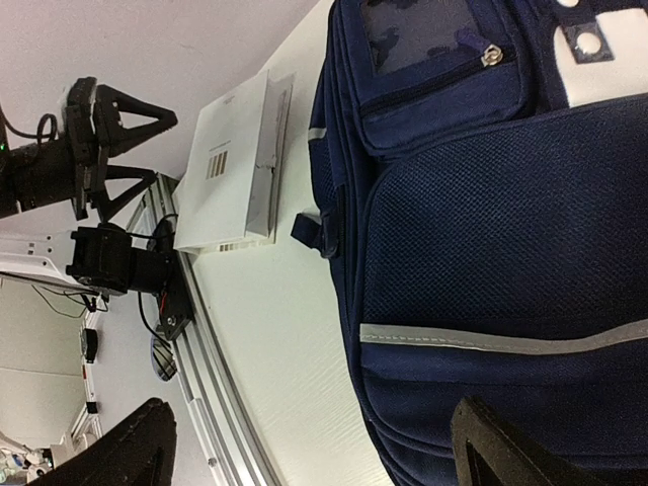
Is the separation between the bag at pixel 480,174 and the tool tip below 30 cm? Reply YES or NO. YES.
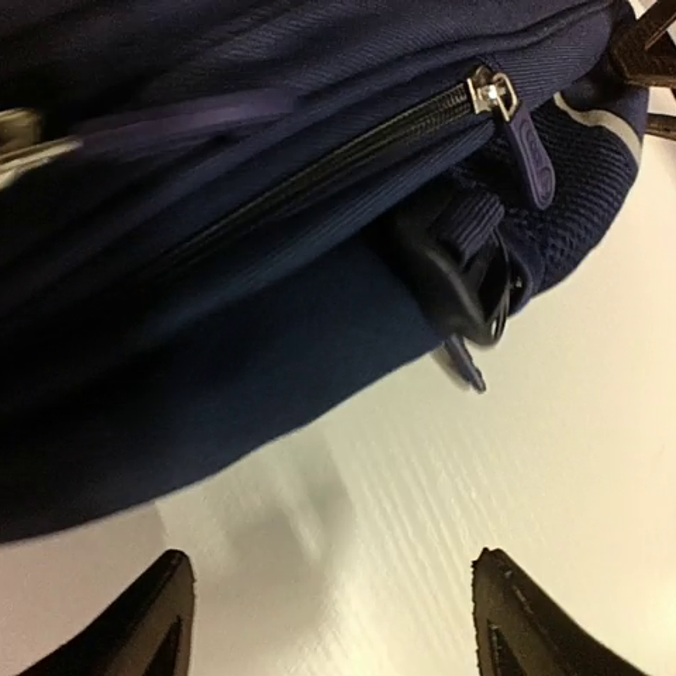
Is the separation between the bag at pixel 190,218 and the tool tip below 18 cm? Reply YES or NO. YES.
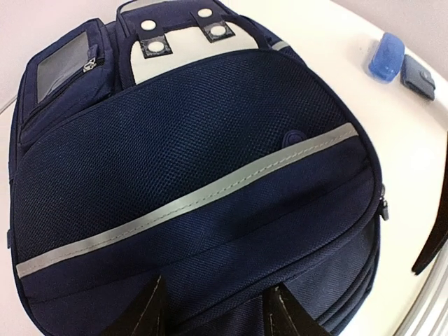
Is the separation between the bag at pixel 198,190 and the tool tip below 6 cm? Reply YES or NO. YES.
